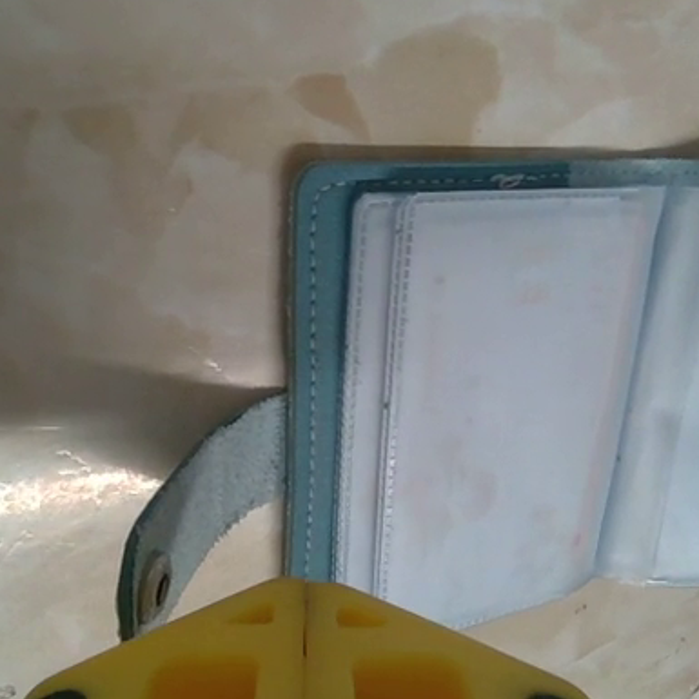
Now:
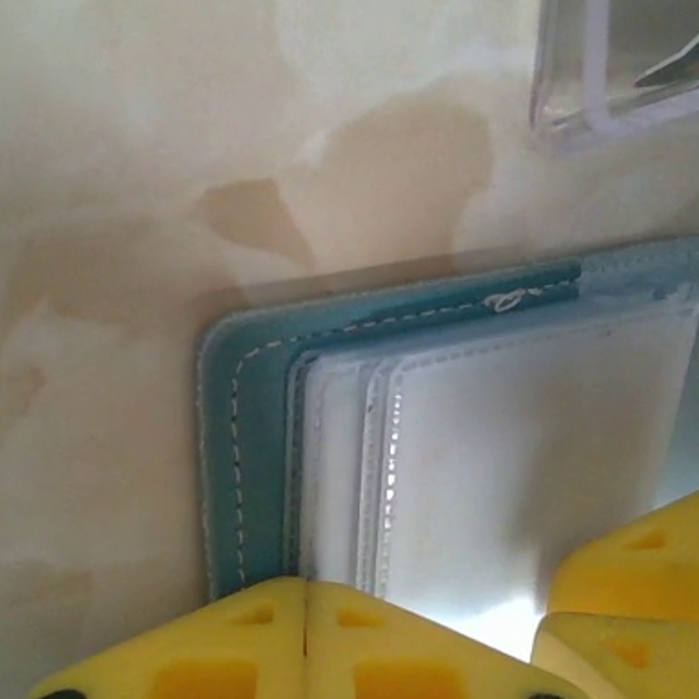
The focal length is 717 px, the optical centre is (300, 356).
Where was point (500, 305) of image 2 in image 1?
[503, 184]
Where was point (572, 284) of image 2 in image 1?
[563, 177]
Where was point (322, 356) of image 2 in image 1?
[366, 194]
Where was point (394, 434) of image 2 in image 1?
[420, 257]
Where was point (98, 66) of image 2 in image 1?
out of view
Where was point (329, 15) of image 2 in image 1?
out of view
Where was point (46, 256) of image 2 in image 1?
[201, 107]
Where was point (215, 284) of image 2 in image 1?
[302, 142]
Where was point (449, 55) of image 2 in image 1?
[466, 2]
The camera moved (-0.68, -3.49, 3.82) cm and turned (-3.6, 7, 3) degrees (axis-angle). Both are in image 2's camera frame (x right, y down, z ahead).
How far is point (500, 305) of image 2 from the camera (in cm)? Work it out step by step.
In image 1: (503, 184)
Lens distortion: small
Corrected for the turn = (503, 184) rotated by (3.6, -7, -3) degrees = (404, 133)
Disparity in y = 133 - 305 = -172 px
Pixels from centre = 133 - 356 = -223 px
Depth = (focal length * move down - pixels from centre * move ahead) / disparity = (717 * (-3.49) - (-223) * 3.82) / (-172) = (-2502.33 - (-851.86)) / (-172) = -1650.47 / (-172) = 9.6 cm
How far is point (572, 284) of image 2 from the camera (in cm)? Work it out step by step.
In image 1: (563, 177)
Lens distortion: small
Corrected for the turn = (563, 177) rotated by (3.6, -7, -3) degrees = (461, 124)
Disparity in y = 124 - 284 = -160 px
Pixels from centre = 124 - 356 = -232 px
Depth = (focal length * move down - pixels from centre * move ahead) / disparity = (717 * (-3.49) - (-232) * 3.82) / (-160) = (-2502.33 - (-886.24)) / (-160) = -1616.09 / (-160) = 10.1 cm
